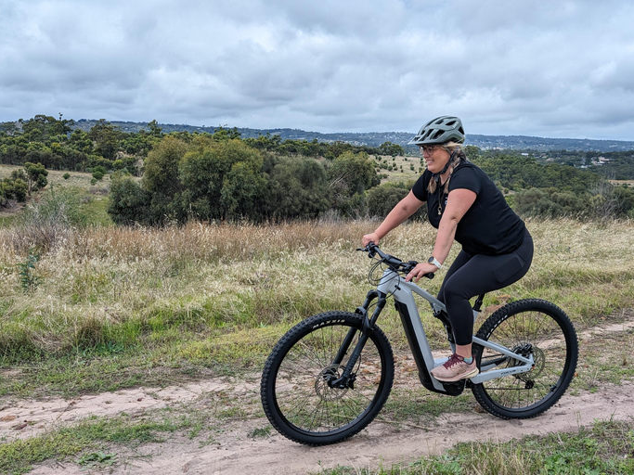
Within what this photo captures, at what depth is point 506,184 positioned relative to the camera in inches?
2070

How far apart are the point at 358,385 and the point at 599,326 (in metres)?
4.06

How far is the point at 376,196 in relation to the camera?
50700 millimetres

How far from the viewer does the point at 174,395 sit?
4183 mm

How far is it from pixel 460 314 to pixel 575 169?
202ft

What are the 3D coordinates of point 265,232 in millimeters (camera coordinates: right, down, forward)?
(-1331, -133, 11917)

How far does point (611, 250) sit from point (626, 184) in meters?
45.1

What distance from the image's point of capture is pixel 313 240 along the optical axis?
12362 millimetres

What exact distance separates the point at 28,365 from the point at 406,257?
7.75 meters

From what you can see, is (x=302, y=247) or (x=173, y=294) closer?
(x=173, y=294)

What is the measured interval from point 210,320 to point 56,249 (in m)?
5.22

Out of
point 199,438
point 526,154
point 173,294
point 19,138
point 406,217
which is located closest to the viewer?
point 199,438

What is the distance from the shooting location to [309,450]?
3.37 m

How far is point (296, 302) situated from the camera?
6.69 m

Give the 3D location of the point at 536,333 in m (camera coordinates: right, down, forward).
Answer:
(1.94, 0.85, 4.15)

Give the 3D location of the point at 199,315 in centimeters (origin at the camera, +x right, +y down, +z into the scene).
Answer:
(-161, 107, 624)

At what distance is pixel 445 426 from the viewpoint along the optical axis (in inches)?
146

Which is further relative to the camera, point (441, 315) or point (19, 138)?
point (19, 138)

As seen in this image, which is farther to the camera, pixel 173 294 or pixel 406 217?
pixel 173 294

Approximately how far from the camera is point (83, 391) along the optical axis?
4234 millimetres

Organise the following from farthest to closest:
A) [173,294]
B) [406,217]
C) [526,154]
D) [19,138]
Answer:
[19,138]
[526,154]
[173,294]
[406,217]

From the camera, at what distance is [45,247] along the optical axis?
32.6 ft

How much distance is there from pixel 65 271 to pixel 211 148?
33663mm
